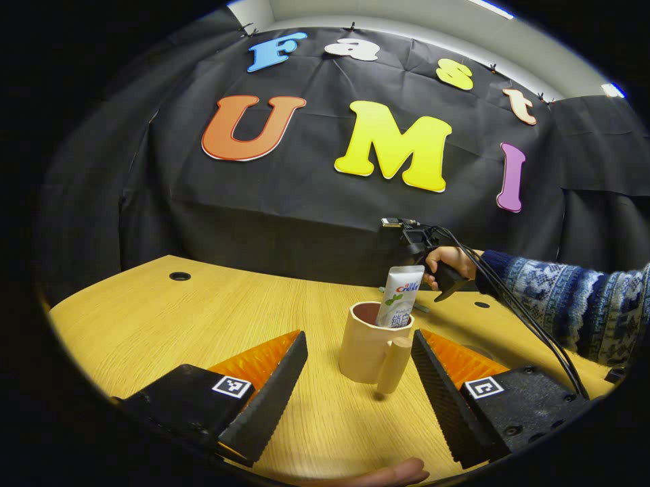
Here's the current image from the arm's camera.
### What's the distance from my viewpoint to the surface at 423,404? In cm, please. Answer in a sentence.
The range from the camera to the surface at 423,404 is 15.2 cm.

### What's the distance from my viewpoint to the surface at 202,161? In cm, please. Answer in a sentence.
The range from the camera to the surface at 202,161 is 51.1 cm.

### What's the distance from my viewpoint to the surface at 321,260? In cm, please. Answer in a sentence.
The range from the camera to the surface at 321,260 is 57.5 cm.

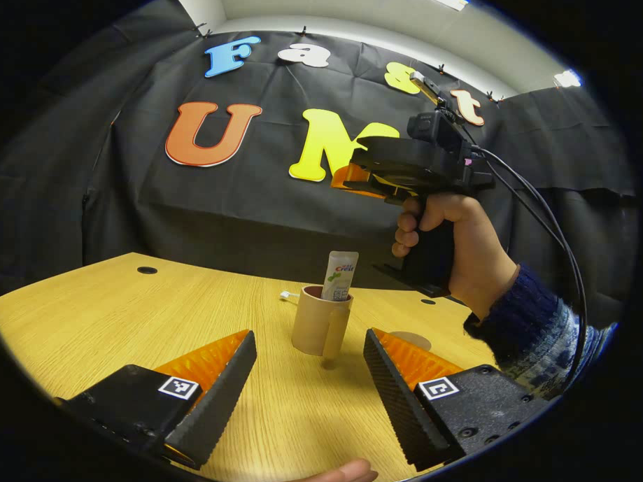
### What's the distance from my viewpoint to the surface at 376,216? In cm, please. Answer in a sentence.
The range from the camera to the surface at 376,216 is 68.0 cm.

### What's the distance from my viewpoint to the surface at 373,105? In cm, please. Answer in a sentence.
The range from the camera to the surface at 373,105 is 64.9 cm.

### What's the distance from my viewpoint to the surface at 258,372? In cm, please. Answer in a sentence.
The range from the camera to the surface at 258,372 is 20.1 cm.

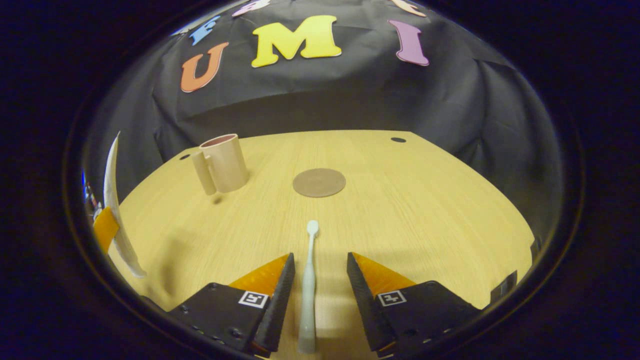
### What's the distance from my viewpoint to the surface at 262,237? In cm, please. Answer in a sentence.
The range from the camera to the surface at 262,237 is 17.4 cm.

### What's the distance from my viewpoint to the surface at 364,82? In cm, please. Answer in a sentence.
The range from the camera to the surface at 364,82 is 44.4 cm.

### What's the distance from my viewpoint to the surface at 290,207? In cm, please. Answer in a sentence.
The range from the camera to the surface at 290,207 is 22.0 cm.

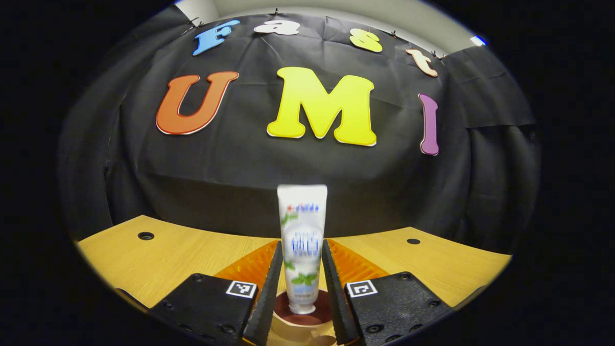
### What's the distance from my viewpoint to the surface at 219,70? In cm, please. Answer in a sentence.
The range from the camera to the surface at 219,70 is 40.4 cm.

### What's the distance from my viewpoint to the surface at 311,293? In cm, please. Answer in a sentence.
The range from the camera to the surface at 311,293 is 11.4 cm.

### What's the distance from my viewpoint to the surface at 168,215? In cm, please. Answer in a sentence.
The range from the camera to the surface at 168,215 is 36.3 cm.

